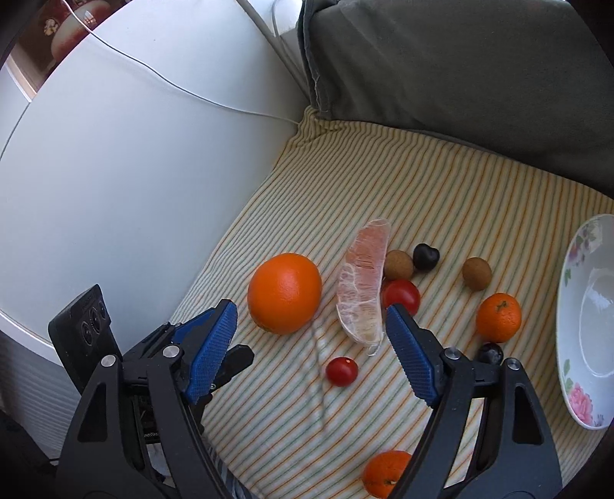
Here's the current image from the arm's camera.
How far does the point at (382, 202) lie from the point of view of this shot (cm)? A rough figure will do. 21 centimetres
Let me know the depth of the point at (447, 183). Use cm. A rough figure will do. 18 centimetres
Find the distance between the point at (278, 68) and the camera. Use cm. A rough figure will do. 26 centimetres
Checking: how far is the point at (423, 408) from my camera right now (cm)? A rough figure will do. 11 centimetres
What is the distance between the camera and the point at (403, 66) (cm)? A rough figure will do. 17 centimetres
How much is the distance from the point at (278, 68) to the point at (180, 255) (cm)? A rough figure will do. 29 centimetres
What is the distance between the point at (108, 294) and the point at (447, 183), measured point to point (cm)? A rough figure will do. 40 centimetres
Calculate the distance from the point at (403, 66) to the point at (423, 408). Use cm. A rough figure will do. 29 centimetres
